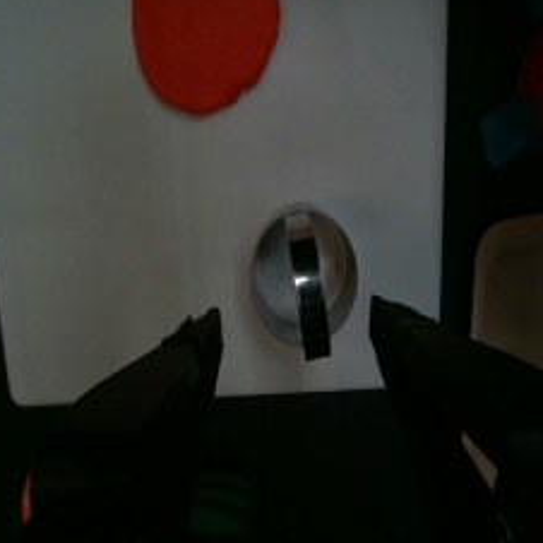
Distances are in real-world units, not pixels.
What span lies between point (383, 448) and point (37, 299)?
0.236m

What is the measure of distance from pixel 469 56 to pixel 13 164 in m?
0.273

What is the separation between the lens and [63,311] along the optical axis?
0.777 ft

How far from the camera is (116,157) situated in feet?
0.734

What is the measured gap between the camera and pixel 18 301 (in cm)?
23.6

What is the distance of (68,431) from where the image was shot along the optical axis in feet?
0.245

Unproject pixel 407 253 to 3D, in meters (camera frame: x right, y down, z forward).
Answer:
(0.084, -0.008, 0.231)

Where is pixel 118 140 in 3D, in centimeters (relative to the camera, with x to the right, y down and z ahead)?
(-9.0, -5.8, 22.2)

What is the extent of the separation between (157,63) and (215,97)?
0.035m

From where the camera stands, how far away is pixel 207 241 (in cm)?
23.1

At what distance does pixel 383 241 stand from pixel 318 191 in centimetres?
4.6

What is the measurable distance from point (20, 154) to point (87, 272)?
6.4 cm

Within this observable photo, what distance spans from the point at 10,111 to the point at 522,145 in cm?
30.3

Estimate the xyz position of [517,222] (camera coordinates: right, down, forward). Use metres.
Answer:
(0.147, -0.022, 0.221)

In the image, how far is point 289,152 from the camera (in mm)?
223

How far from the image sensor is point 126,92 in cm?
21.9

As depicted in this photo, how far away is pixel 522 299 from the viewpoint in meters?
0.231

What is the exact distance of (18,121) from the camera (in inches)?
8.71
